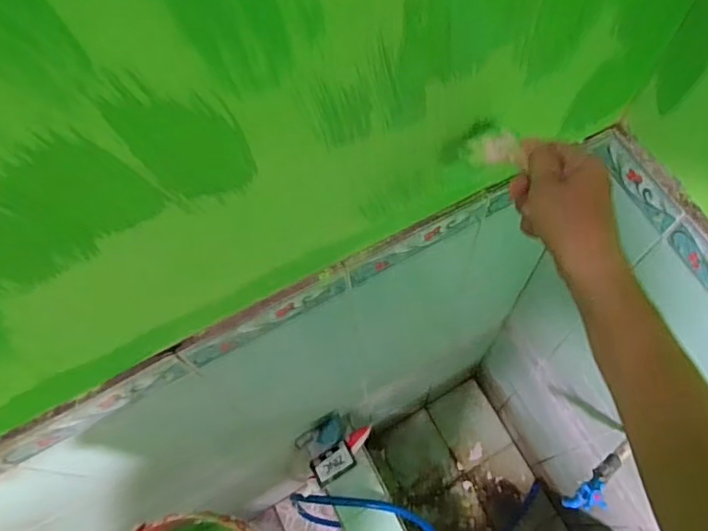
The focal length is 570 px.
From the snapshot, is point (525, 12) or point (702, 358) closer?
point (525, 12)

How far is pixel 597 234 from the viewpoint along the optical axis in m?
0.37

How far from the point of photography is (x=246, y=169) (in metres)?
0.44

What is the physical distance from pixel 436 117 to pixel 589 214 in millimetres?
177

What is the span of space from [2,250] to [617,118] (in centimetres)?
66.9

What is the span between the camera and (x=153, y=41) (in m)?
0.31

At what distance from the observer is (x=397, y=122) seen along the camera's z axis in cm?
47.4

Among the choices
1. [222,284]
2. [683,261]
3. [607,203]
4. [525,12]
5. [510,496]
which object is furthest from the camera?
[510,496]

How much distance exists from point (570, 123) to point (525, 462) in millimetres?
1536

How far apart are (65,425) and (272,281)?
0.26m

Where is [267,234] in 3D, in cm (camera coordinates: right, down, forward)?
(-8.2, -3.2, 56.3)

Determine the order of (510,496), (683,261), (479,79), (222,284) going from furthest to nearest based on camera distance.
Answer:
(510,496) → (683,261) → (222,284) → (479,79)

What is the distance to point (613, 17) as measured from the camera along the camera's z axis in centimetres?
50.0

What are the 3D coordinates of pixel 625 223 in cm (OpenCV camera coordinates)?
(39.2, -6.1, 78.1)

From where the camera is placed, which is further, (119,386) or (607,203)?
(119,386)

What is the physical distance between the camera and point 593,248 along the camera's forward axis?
372mm

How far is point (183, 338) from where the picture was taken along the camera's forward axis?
25.07 inches

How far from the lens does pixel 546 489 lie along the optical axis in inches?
74.13

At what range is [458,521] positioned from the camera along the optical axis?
1.90 metres

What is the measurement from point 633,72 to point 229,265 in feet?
1.65

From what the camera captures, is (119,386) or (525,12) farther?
(119,386)

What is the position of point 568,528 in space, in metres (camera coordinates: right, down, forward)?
(0.699, 0.849, 1.846)

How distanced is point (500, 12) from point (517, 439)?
5.793ft
